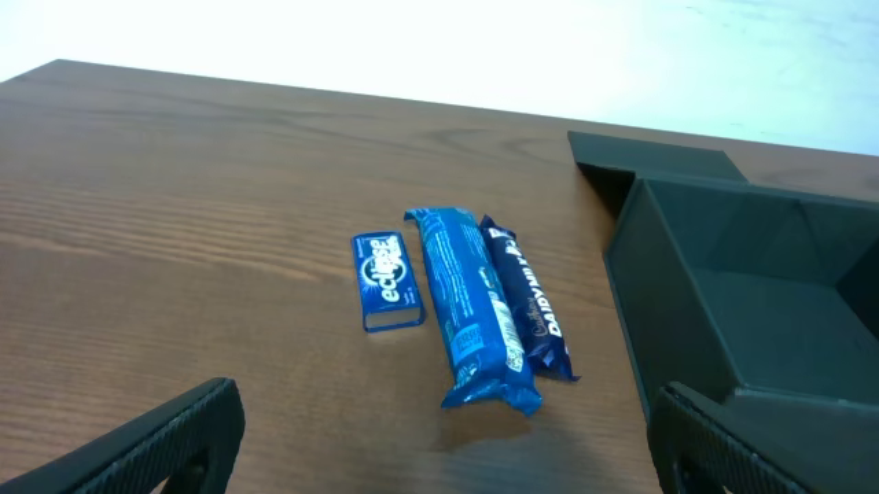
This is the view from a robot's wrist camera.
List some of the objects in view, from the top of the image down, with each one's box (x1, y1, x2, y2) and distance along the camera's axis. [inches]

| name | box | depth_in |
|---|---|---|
| dark green plastic bin | [570, 133, 879, 494] | 13.3 |
| blue cookie package | [405, 207, 543, 416] | 9.5 |
| blue cookie package | [479, 215, 580, 381] | 11.0 |

